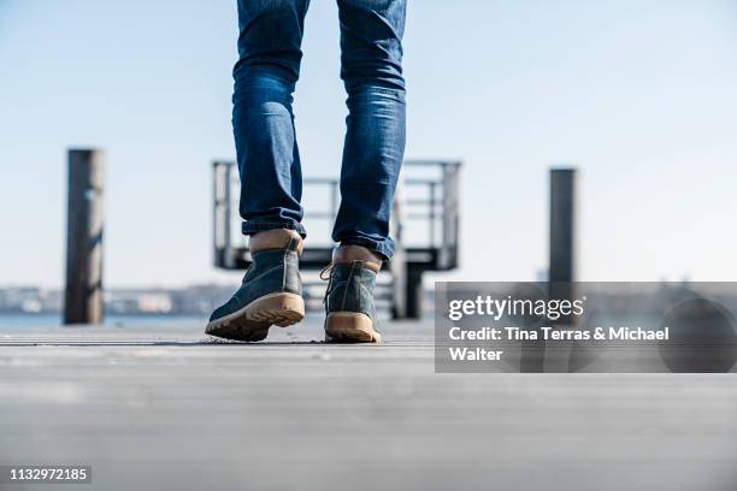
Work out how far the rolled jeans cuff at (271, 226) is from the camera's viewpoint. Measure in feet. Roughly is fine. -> 12
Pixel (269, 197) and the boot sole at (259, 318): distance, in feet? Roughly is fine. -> 1
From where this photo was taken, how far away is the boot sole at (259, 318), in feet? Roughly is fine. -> 12
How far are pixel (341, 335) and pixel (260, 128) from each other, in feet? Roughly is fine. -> 2
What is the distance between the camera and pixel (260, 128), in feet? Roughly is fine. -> 12
